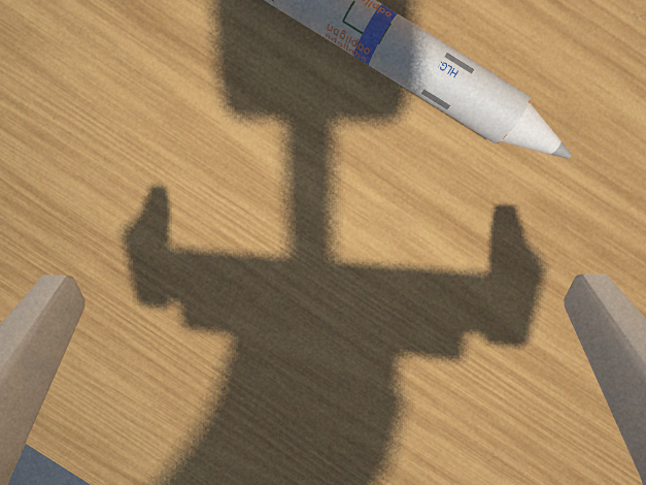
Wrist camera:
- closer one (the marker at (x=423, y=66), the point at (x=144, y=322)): The marker at (x=423, y=66)
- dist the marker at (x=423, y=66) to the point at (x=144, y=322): 16.2 cm
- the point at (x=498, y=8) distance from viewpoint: 13.2 cm
